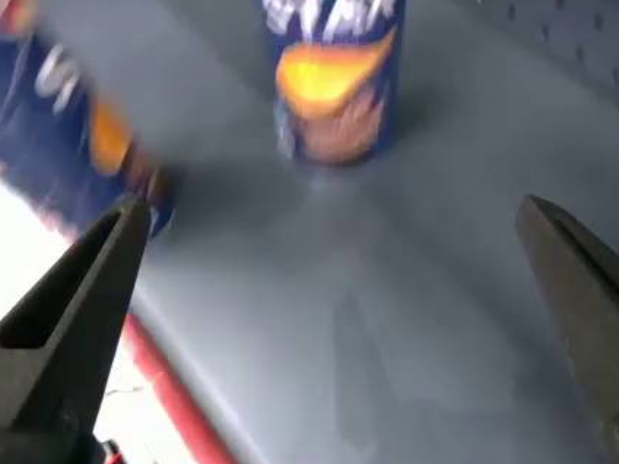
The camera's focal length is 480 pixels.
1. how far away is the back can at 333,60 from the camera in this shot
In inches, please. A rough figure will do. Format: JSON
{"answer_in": 8}
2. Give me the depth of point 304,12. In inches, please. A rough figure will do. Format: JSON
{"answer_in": 7}
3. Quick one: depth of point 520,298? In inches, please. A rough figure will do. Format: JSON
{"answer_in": 10}
